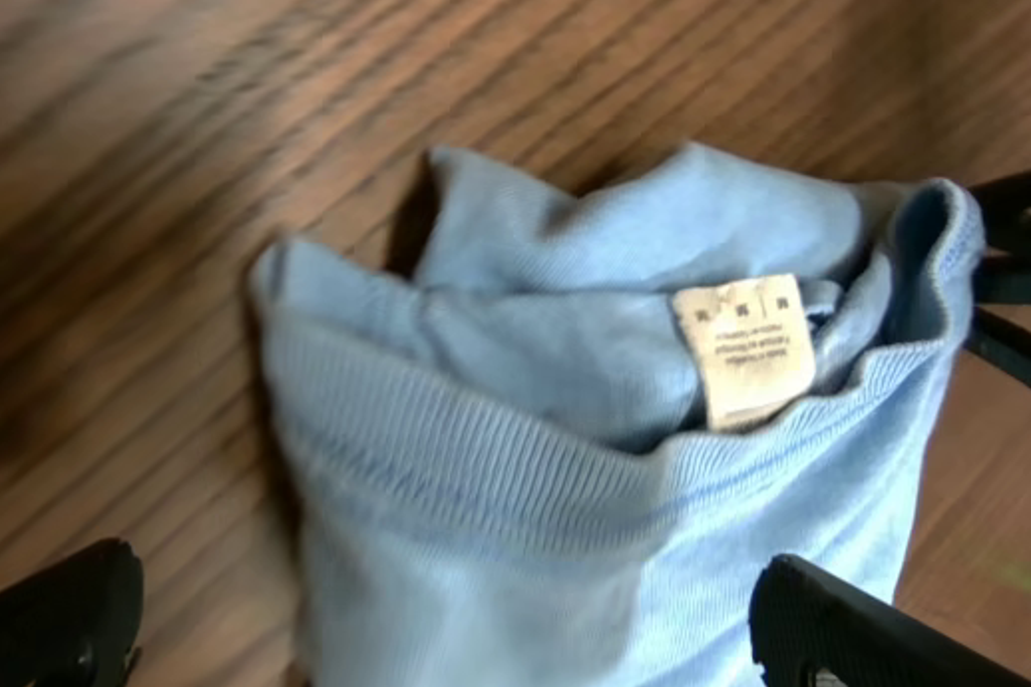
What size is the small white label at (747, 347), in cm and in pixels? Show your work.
Real size ≈ 2.7 cm
Edges: (732, 284), (766, 419)
Size in pixels = √((766 − 732)² + (419 − 284)²) = 139 px
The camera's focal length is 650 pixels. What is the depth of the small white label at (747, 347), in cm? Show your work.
Distance = focal length × real size / size in pixels = 650 × 2.7 / 139 = 12.6 cm
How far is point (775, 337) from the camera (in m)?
0.13
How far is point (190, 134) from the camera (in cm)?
11.0
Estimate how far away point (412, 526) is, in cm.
11.5
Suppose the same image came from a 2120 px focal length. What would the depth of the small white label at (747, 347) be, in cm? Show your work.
Distance = focal length × real size / size in pixels = 2120 × 2.7 / 139 = 41.2 cm
